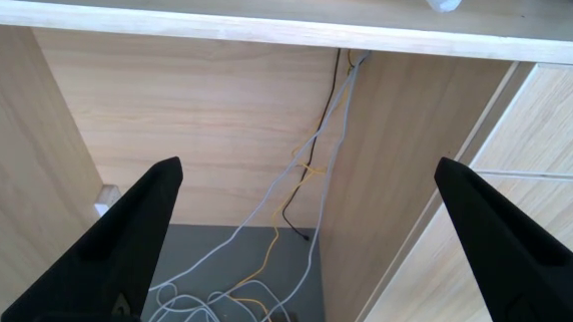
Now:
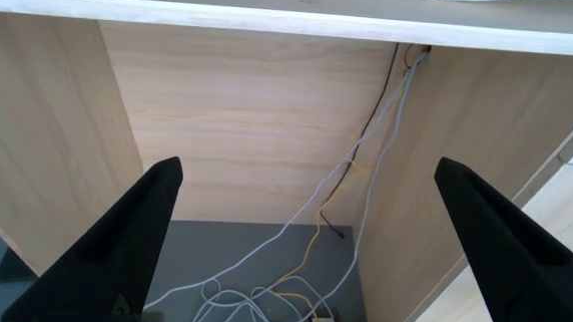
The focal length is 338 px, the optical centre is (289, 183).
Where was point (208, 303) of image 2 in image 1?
[163, 308]
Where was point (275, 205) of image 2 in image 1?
[237, 207]
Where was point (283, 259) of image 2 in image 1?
[244, 262]
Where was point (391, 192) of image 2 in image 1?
[343, 195]
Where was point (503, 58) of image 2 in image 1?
[422, 57]
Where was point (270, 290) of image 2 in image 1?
[228, 295]
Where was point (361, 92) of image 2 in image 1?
[309, 92]
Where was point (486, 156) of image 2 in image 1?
[407, 161]
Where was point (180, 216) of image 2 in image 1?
hidden
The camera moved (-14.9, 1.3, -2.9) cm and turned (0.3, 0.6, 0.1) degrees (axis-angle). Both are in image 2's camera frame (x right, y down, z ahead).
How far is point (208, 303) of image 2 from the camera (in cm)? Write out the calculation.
In image 1: (163, 308)
Lens distortion: small
With the camera's turn undone = (163, 308) rotated by (-0.3, -0.6, -0.1) degrees = (159, 311)
Shift in x = 159 − 208 = -49 px
Pixels from centre = 159 − 289 = -130 px
Depth = (focal length × move right − pixels from centre × move ahead) / shift = (338 × (-14.9) − (-130) × (-2.9)) / (-49) = (-5036.2 − 377) / (-49) = -5413.2 / (-49) = 110.5 cm
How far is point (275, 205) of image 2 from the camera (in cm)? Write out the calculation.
In image 1: (237, 207)
Lens distortion: small
With the camera's turn undone = (237, 207) rotated by (-0.3, -0.6, -0.1) degrees = (233, 209)
Shift in x = 233 − 275 = -42 px
Pixels from centre = 233 − 289 = -56 px
Depth = (focal length × move right − pixels from centre × move ahead) / shift = (338 × (-14.9) − (-56) × (-2.9)) / (-42) = (-5036.2 − 162.4) / (-42) = -5198.6 / (-42) = 123.8 cm
